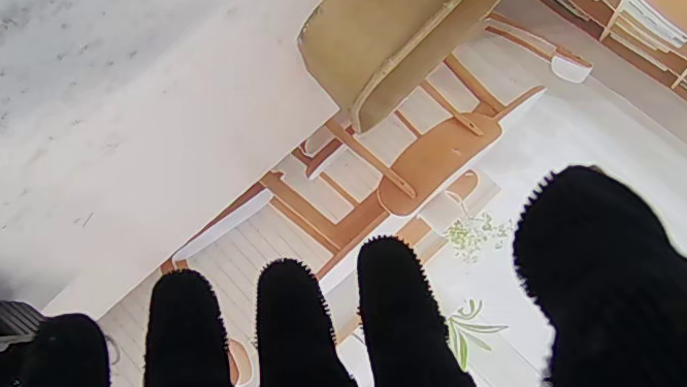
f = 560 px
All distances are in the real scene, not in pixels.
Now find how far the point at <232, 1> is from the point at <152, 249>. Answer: 23.6 centimetres
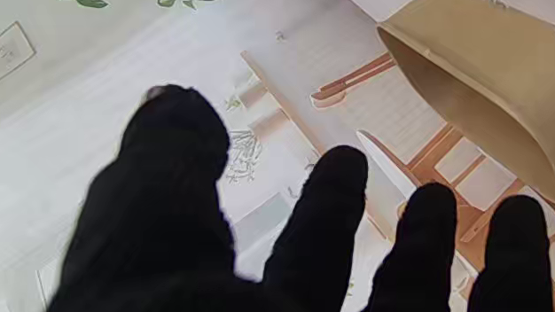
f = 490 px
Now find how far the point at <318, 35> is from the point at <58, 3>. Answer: 49.9 centimetres
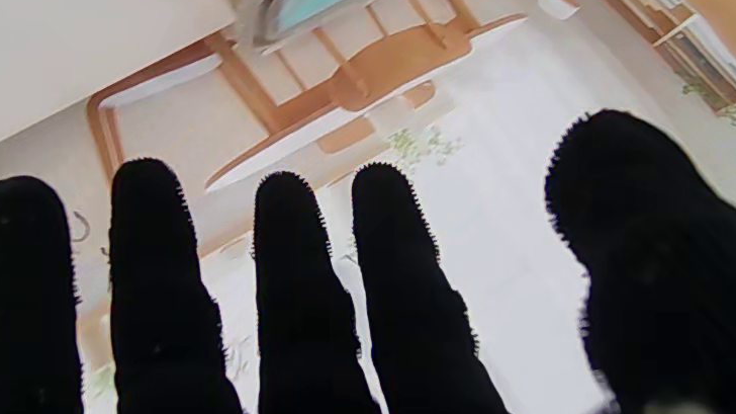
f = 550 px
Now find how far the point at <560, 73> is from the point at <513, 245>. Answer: 22.0 centimetres
